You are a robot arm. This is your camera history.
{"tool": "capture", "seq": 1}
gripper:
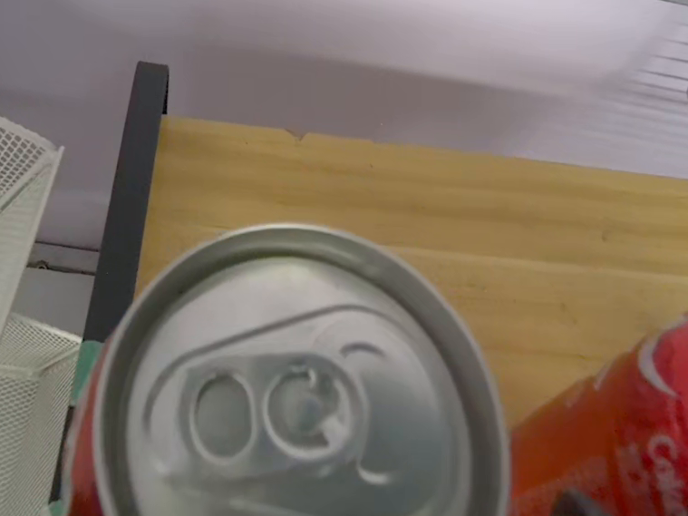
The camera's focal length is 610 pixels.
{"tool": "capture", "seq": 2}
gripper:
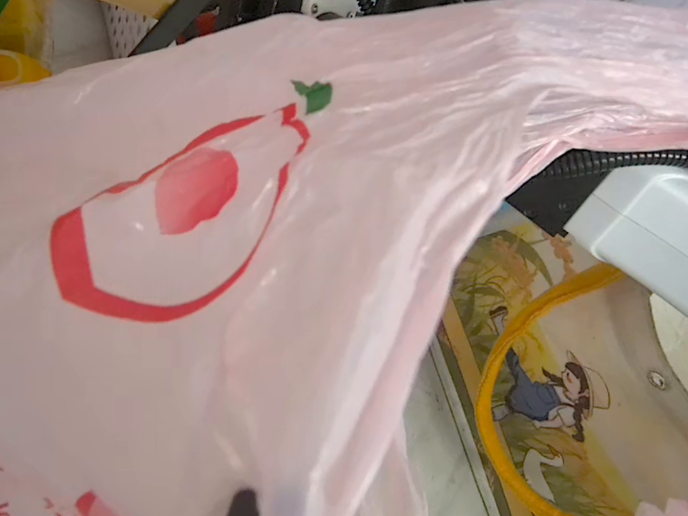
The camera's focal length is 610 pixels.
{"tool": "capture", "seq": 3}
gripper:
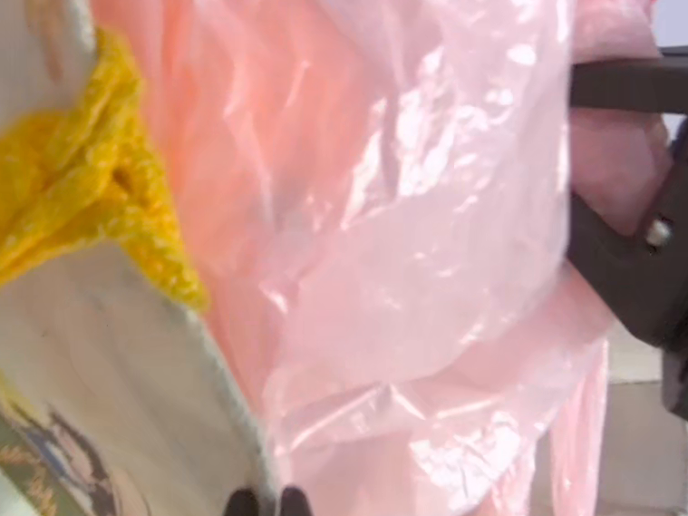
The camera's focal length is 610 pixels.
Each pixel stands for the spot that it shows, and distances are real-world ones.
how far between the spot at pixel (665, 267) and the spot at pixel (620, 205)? 0.02 meters
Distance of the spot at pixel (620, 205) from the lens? 0.16 meters
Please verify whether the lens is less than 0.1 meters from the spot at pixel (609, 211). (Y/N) N
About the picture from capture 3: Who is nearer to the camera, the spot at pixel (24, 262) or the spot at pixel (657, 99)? the spot at pixel (24, 262)
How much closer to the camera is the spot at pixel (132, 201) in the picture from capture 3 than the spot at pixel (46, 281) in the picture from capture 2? 0.05 meters
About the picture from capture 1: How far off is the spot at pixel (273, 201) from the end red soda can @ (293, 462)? 0.17 meters
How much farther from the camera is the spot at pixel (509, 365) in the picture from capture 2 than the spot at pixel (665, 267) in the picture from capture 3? 0.42 meters
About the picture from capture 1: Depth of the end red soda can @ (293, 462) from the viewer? 0.08 meters
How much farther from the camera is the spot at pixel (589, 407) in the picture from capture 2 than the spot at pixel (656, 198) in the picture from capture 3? 0.36 meters
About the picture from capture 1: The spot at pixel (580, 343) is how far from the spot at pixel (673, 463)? 0.14 meters
